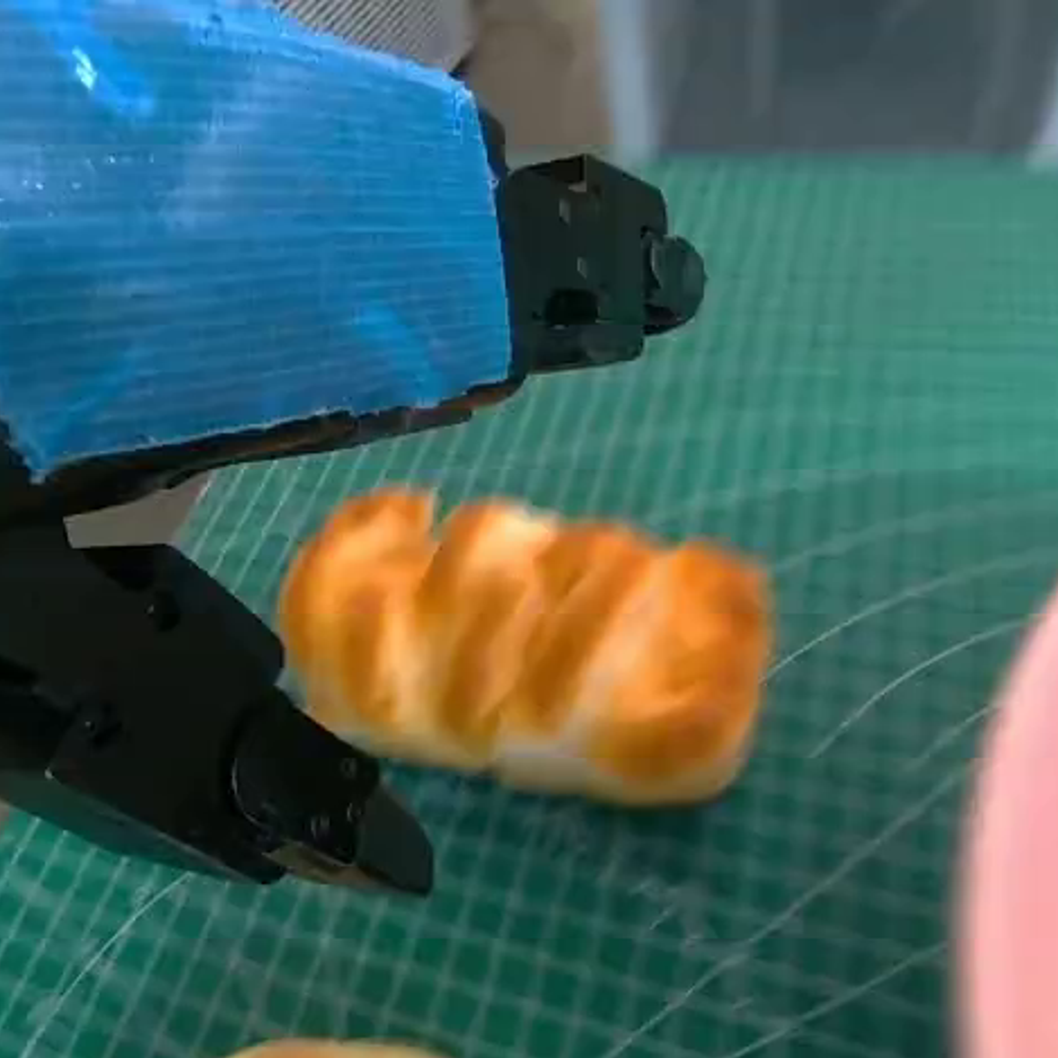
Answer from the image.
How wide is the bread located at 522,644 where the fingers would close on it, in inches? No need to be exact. Around 2 in across.
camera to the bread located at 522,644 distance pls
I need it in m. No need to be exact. Somewhere near 0.18 m.
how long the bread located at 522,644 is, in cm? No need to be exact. Looks like 11 cm.
